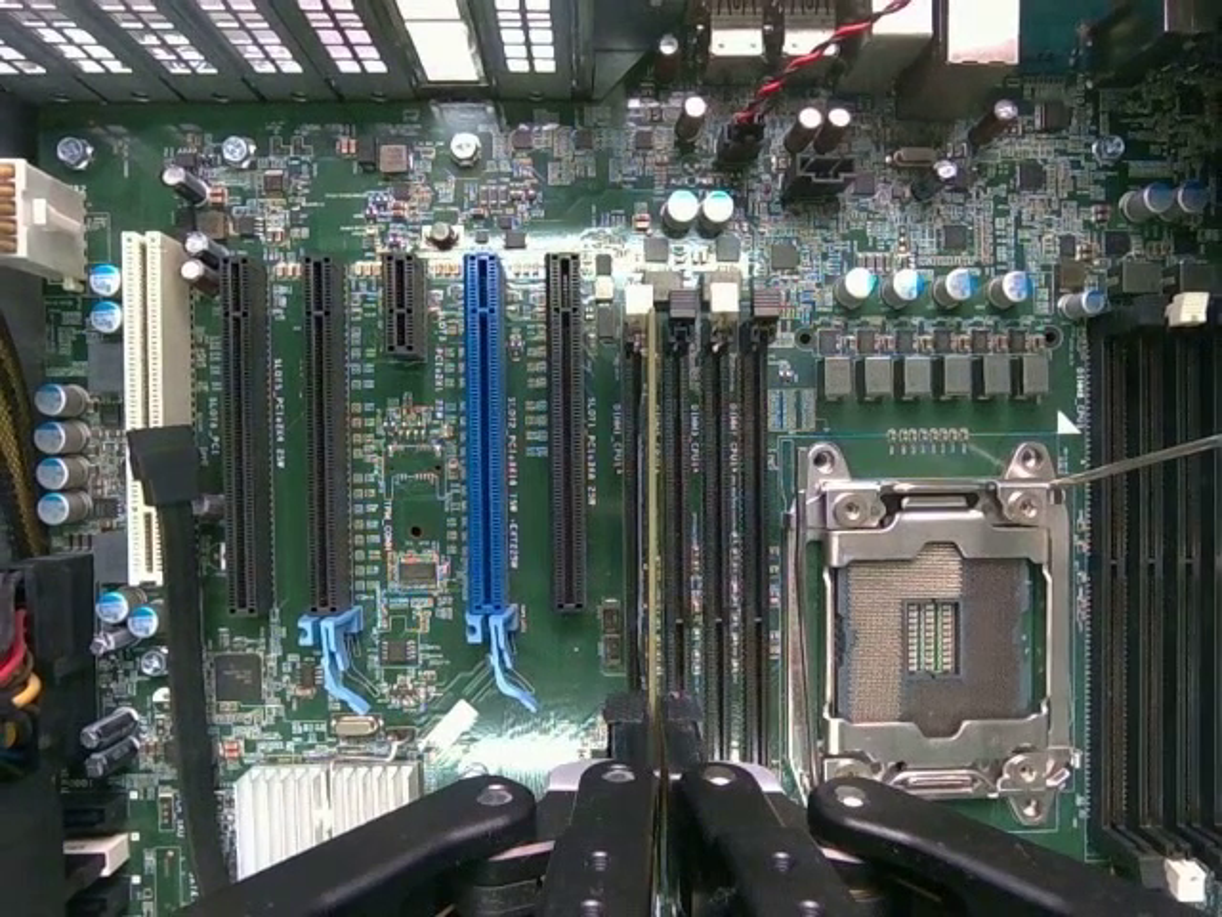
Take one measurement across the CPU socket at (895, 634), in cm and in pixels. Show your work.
True span ≈ 7.6 cm
Edge pixels: (787, 634), (1070, 634)
Apparent span = 1070 - 787 = 283 px
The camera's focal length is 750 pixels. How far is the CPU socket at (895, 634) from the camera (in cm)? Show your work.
Depth = focal length * true span / apparent span = 750 * 7.6 / 283 = 20.1 cm
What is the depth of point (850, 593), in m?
0.196
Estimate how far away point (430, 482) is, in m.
0.196
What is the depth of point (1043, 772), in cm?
19.5
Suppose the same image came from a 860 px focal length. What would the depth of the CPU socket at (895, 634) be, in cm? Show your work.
Depth = focal length * true span / apparent span = 860 * 7.6 / 283 = 23.1 cm
